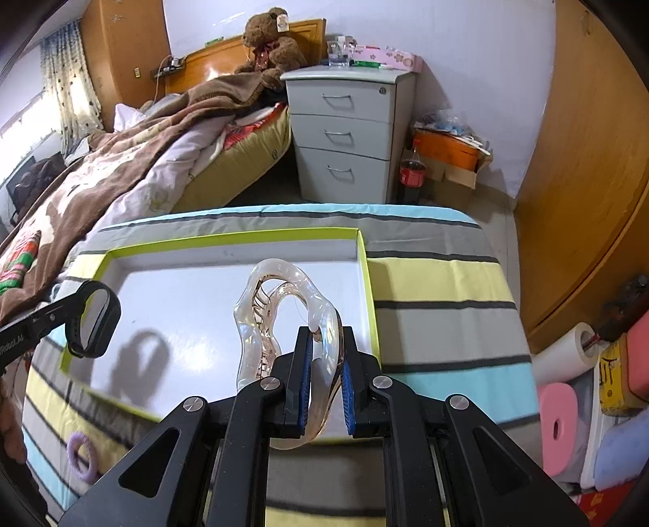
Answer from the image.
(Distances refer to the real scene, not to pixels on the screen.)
Going straight from point [254, 242] to point [431, 195] covers 100 cm.
Of the pair point [361, 153] and point [254, 242], the one farther out is point [361, 153].
In camera coordinates, point [413, 203] has a depth of 96 cm.
Between point [284, 182] and point [369, 298], the one closer to the camera is point [369, 298].
From the lens, point [421, 75] is about 79 cm away.
